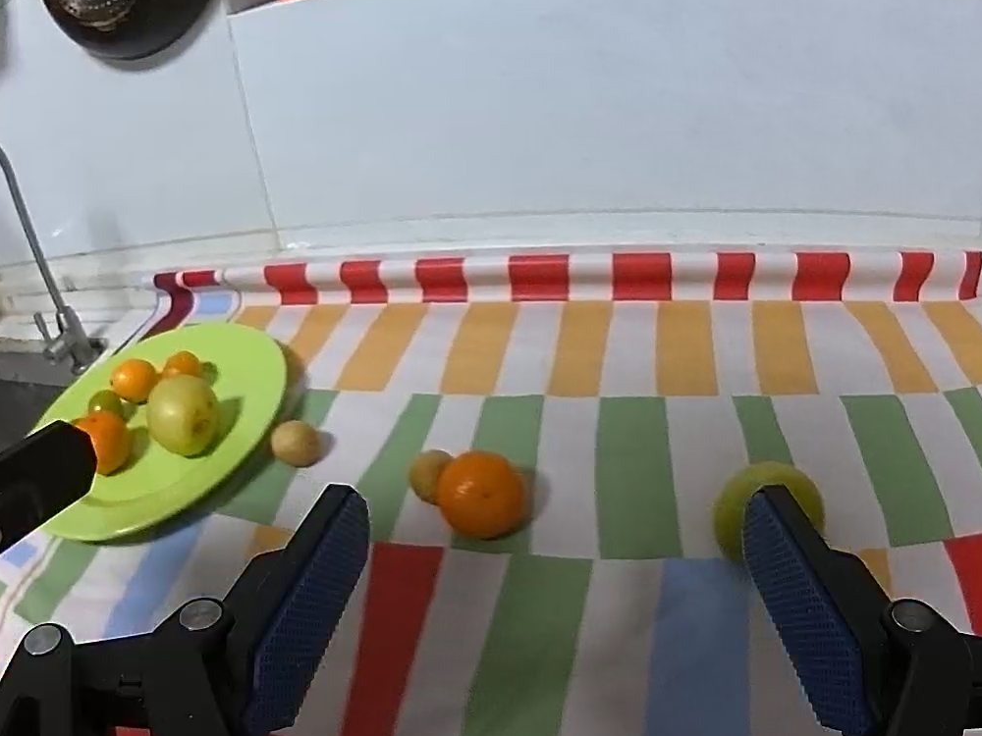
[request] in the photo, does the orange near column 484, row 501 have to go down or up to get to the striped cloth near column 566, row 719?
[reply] Down.
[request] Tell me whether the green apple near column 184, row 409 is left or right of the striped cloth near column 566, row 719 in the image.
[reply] Left.
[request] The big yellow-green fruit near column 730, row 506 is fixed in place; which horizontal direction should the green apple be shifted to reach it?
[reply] Right.
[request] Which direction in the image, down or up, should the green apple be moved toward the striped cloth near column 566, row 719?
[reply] Down.
